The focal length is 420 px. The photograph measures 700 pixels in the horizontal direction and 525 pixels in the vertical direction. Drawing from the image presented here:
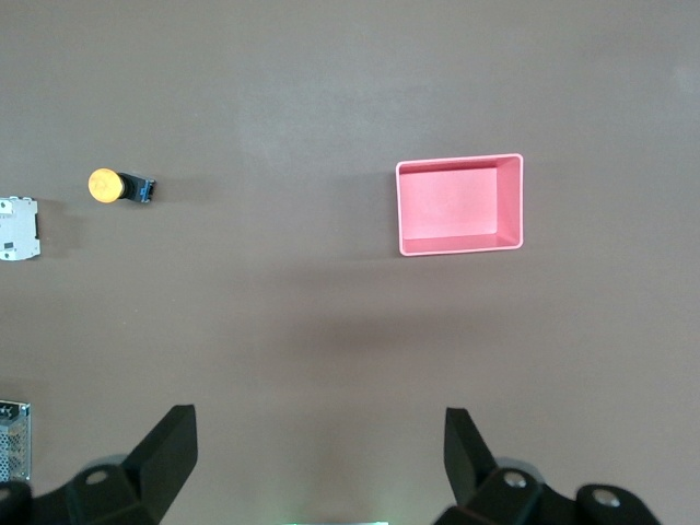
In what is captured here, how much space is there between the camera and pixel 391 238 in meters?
0.565

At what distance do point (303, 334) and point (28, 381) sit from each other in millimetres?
414

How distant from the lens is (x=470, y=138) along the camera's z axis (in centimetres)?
53.9

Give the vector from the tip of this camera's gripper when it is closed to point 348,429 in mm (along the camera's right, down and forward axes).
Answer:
(4, 182, 455)

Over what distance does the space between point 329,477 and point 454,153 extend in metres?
0.500

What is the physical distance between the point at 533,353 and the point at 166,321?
0.516 meters

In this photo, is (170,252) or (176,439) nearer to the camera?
(176,439)

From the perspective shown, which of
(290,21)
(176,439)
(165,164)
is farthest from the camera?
(165,164)

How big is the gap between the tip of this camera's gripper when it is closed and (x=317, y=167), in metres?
0.429

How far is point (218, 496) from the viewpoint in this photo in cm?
64.5

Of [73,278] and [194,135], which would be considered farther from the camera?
[73,278]

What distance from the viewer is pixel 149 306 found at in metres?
0.589

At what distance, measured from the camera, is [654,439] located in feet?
2.010

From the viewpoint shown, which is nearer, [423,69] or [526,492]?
[526,492]

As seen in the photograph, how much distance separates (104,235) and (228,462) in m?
0.374

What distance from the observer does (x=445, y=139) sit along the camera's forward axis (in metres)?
0.540

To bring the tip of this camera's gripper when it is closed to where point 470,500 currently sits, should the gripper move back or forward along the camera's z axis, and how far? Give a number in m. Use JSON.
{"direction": "back", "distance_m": 0.064}

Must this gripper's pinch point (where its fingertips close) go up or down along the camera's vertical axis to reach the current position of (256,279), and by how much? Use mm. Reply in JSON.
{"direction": "up", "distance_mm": 39}

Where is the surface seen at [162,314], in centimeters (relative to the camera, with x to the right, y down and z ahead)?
(-26.7, 7.0, 59.1)

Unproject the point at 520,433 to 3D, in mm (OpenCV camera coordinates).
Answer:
(245, 248, 615)

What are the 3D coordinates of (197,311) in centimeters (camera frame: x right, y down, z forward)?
(-21.7, 6.5, 58.9)

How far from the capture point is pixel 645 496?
630 mm

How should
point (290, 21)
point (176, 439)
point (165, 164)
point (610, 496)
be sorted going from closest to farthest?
1. point (610, 496)
2. point (176, 439)
3. point (290, 21)
4. point (165, 164)

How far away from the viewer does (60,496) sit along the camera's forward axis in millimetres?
104

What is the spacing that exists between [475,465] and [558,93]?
541mm

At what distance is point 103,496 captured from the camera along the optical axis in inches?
3.92

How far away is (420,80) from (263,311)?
1.201 feet
